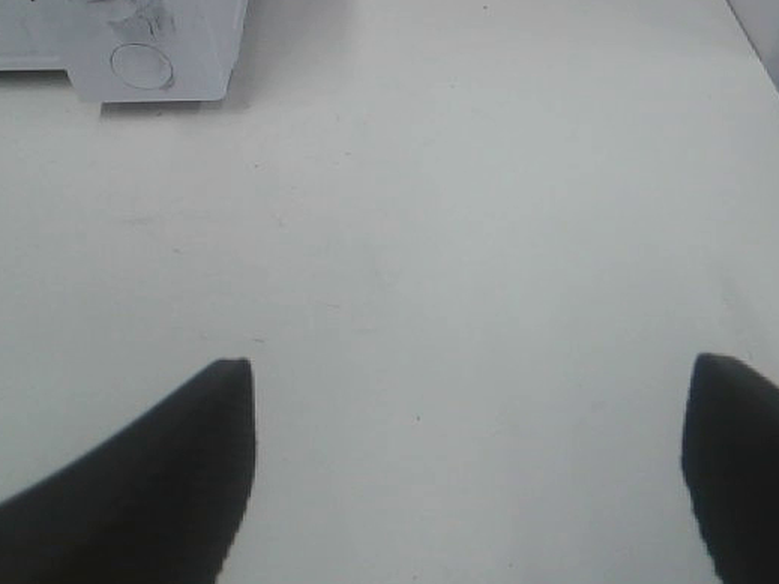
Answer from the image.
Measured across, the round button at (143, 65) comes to 36 mm.
